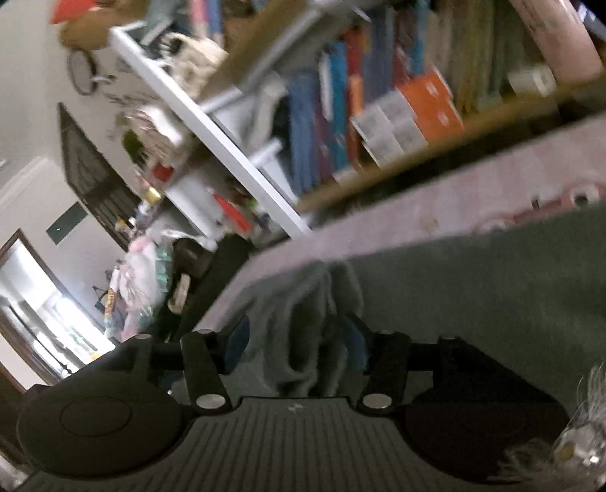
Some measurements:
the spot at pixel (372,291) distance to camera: 0.211 metres.
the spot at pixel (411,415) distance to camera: 0.049 metres.
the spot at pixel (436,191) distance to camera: 0.302 metres.
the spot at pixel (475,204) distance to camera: 0.230 metres.
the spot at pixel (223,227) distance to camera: 0.776 metres.
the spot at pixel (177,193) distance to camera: 0.825 metres.
